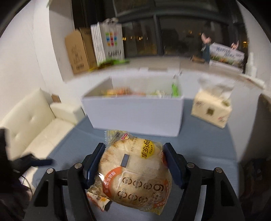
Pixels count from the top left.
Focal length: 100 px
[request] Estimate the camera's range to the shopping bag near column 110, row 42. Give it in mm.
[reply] Looks like 712 mm.
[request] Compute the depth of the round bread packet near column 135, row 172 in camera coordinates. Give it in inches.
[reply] Its depth is about 3.0 in.
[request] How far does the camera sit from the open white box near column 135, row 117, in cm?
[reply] Approximately 26.0 cm.
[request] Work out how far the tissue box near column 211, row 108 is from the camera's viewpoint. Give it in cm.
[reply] Around 24.8 cm.
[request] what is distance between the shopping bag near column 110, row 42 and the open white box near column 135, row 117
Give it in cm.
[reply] I get 81.0 cm.
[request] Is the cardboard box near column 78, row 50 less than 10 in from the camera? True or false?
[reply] False
